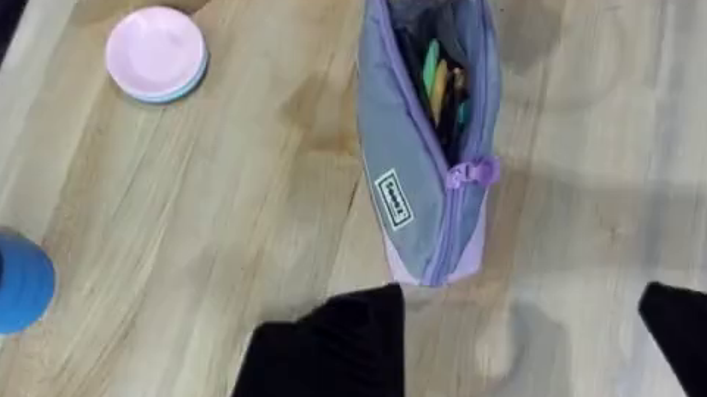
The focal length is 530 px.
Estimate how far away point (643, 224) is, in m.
0.432
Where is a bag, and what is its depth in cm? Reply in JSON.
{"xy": [428, 131], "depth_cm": 34.3}
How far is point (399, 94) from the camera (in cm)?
36.0
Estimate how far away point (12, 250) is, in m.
0.379
